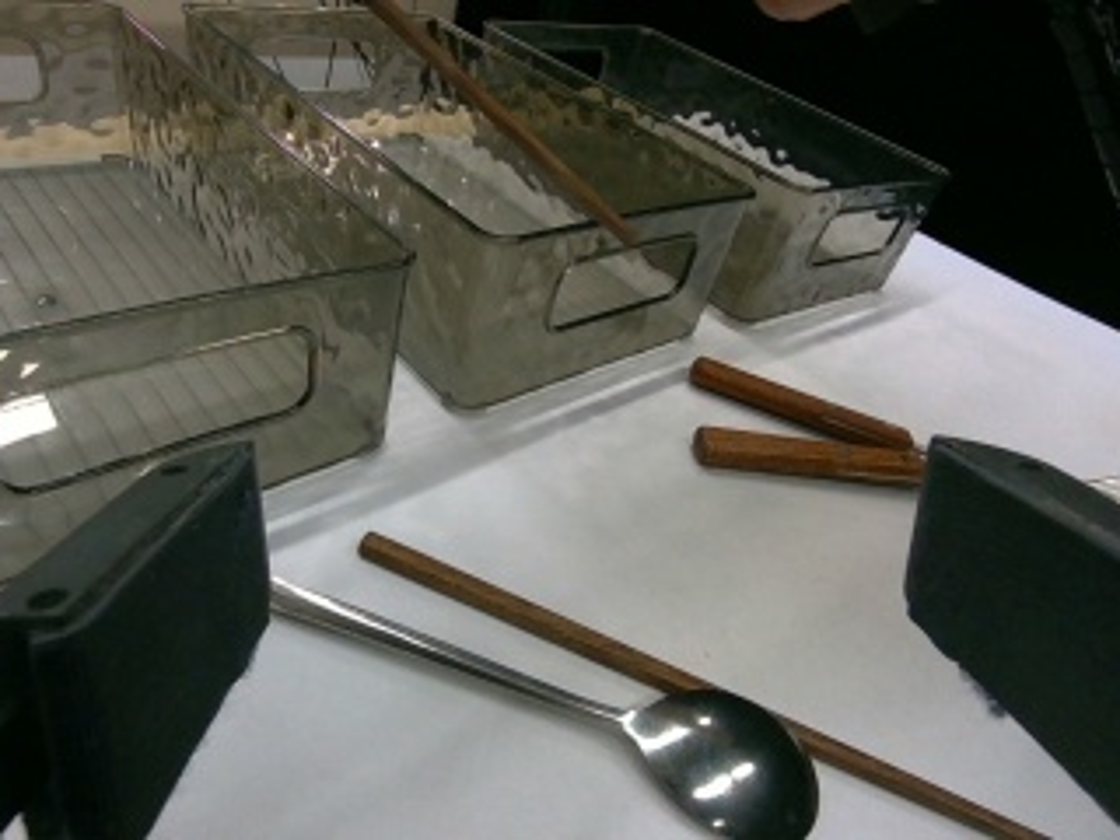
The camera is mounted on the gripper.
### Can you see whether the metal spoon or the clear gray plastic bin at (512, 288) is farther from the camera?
The clear gray plastic bin.

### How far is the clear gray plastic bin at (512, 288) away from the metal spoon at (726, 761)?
0.161 m.

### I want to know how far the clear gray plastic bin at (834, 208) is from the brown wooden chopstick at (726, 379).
0.112 m.

